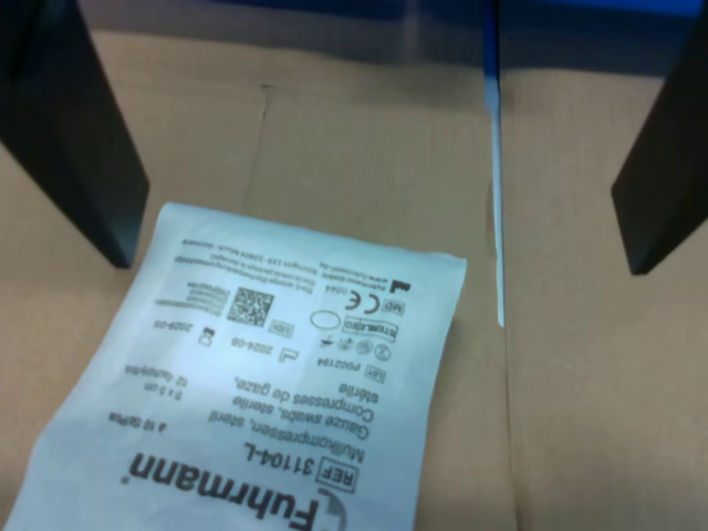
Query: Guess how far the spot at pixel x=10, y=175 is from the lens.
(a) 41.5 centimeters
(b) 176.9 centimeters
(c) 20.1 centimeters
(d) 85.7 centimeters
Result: (c)
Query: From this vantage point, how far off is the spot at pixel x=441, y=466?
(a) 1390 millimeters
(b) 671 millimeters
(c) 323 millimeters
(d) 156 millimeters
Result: (d)
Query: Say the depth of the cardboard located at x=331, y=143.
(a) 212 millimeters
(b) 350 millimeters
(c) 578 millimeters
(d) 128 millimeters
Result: (a)
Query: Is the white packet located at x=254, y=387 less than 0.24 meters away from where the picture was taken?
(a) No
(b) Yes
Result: (b)
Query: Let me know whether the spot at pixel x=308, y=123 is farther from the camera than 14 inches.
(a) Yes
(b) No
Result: (b)
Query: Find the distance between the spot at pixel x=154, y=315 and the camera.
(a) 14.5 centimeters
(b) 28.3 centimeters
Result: (a)
